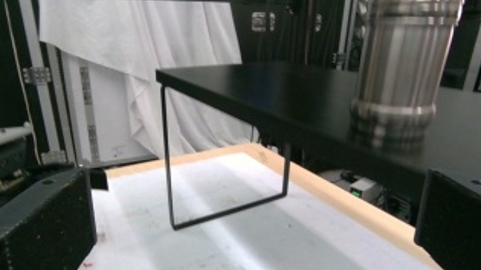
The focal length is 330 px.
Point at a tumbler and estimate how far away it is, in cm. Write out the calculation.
Position in the image: (405, 52)
Edge pixels: (364, 51), (443, 66)
Size in the image = sqrt((443 - 364)^2 + (66 - 51)^2) = 80 px
Real size ≈ 3.7 cm
Depth = focal length * real size / size in the image = 330 * 3.7 / 80 = 15.3 cm
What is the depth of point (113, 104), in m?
1.890
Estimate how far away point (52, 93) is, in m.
1.719
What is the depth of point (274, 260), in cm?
41.0
